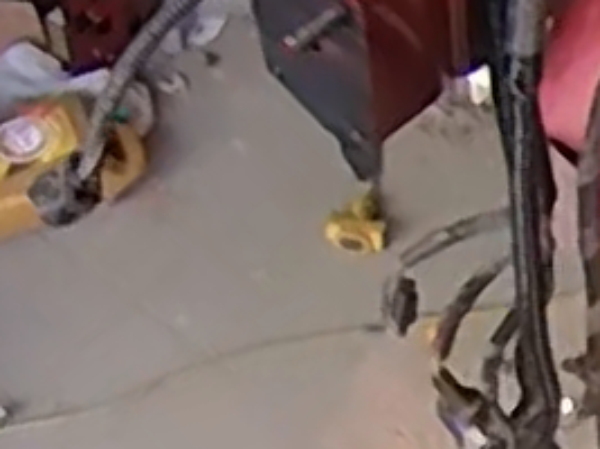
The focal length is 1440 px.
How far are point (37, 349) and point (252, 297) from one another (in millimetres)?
332

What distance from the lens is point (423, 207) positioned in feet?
6.284

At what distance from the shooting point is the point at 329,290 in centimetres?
211.9

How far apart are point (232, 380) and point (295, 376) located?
0.287 feet

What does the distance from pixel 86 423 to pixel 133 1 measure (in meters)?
0.663

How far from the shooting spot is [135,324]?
1.949 meters

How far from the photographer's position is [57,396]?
194.0cm

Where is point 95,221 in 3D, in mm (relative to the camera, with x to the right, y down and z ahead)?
(-302, -5, 2134)

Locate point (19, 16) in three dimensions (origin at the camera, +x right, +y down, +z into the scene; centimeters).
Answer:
(-41.1, -30.4, 209.4)

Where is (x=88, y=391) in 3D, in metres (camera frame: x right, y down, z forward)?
(-0.282, 0.223, 1.943)

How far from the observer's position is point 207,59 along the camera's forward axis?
7.104 ft

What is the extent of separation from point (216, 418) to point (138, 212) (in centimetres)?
45.2

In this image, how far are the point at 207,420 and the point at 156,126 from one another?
52.9cm

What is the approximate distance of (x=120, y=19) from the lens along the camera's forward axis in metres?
2.131

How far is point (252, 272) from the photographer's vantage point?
2099 millimetres

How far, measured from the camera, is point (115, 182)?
6.340 feet

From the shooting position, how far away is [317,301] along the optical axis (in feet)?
6.939

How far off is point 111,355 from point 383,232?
401 mm
